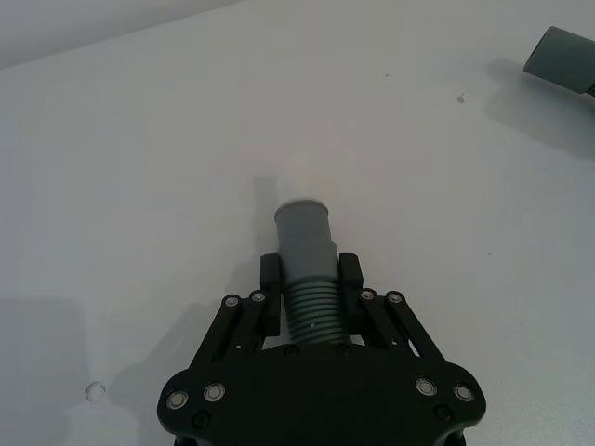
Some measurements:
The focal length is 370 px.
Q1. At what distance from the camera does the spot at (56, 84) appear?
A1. 9.8 inches

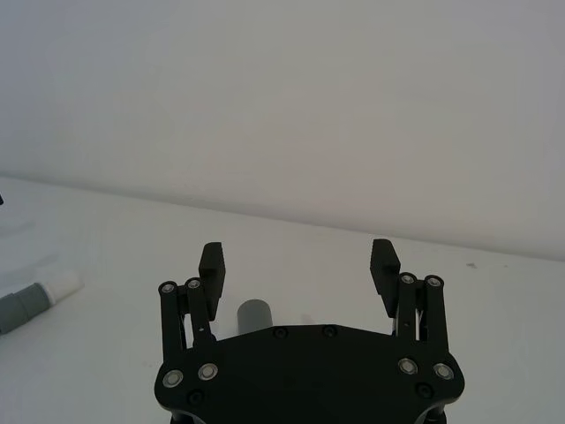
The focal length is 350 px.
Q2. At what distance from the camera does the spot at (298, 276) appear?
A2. 13.3 inches

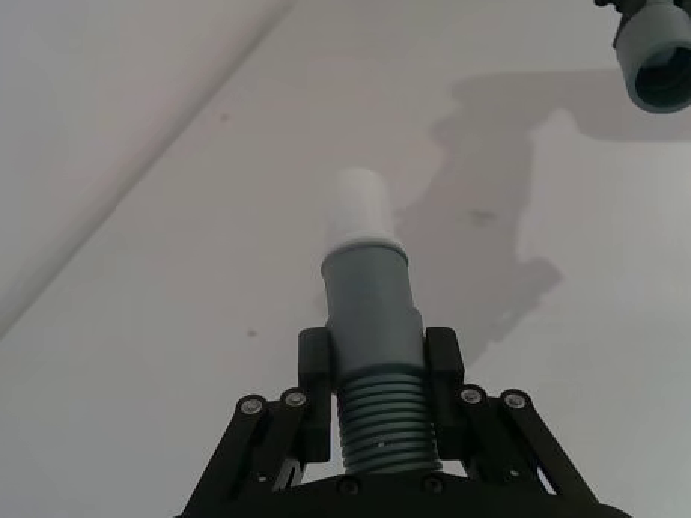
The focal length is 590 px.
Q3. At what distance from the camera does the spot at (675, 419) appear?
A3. 11.7 inches

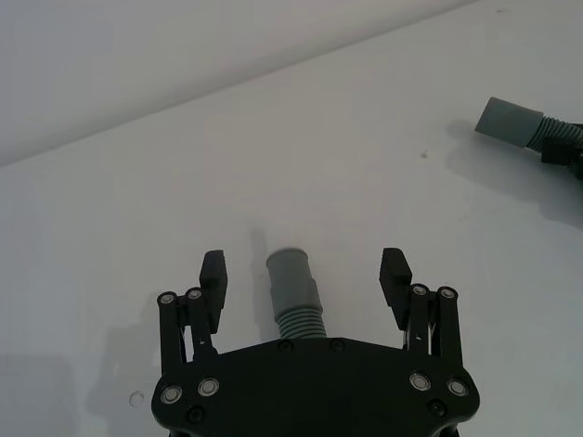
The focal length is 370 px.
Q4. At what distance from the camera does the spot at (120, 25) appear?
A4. 10.4 inches

